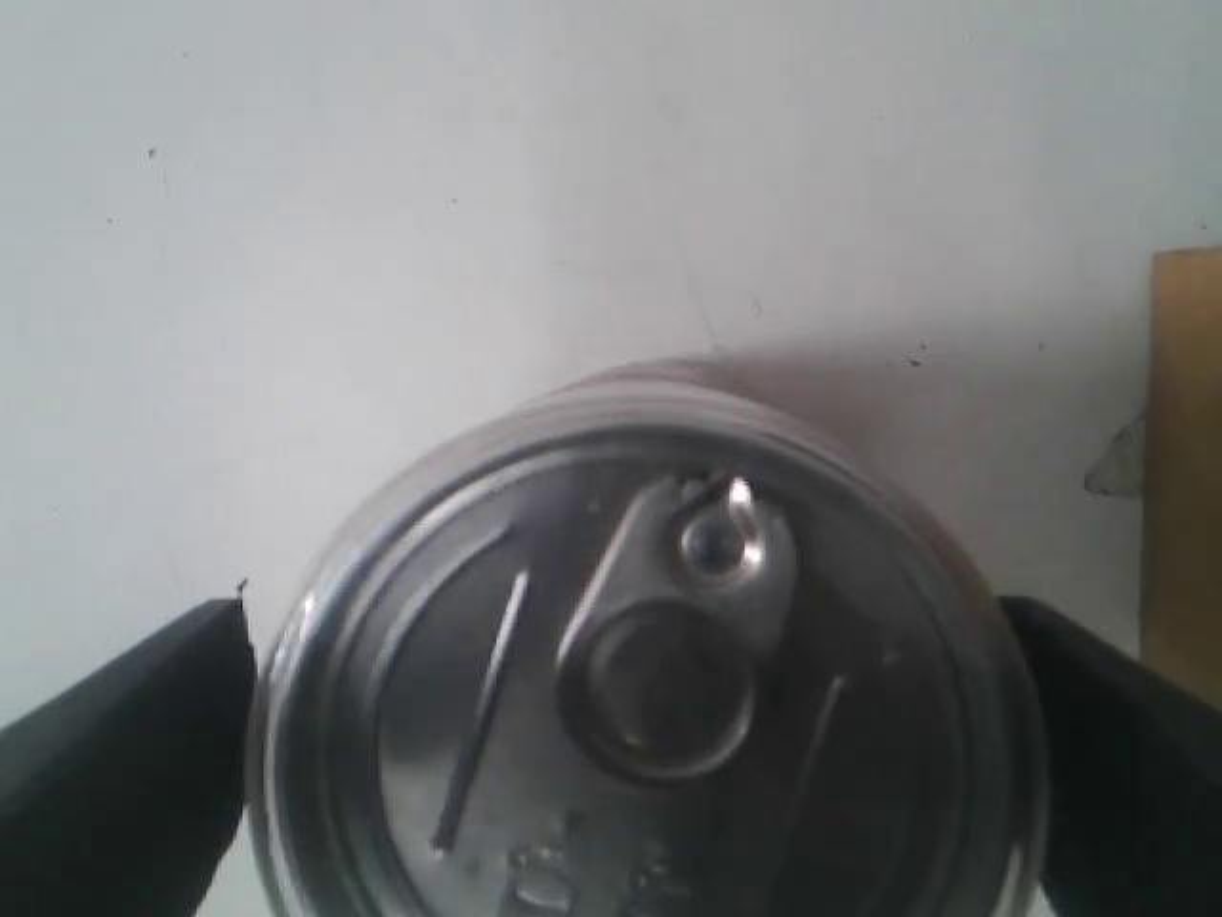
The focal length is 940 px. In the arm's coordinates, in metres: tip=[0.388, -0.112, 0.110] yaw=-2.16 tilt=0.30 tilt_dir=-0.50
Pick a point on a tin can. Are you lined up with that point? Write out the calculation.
Tin can: pixel (634, 658)
Spot straight below the gripper: (621, 667)
Offset right in the picture ≈ 0.001 m
Offset up in the picture ≈ 0.011 m
Picture right, in the arm's axes = (cos(yaw), sin(yaw)) = (cos(-2.16), sin(-2.16)) = (-0.556, -0.831)
Picture up, in the arm's axes = (-sin(yaw), cos(yaw)) = (0.831, -0.556)
Move = offset right · picture right + offset up · picture up = 0.001 · (-0.556, -0.831) + 0.011 · (0.831, -0.556) = (0.009, -0.007) m
Target = tip + move = (0.388, -0.112) + (0.009, -0.007) = (0.397, -0.119) m
Distance to move = √(0.009² + (-0.007)²) = 0.011 m
Lined up (within 0.02 m)? 0.011 < 0.02, so yes
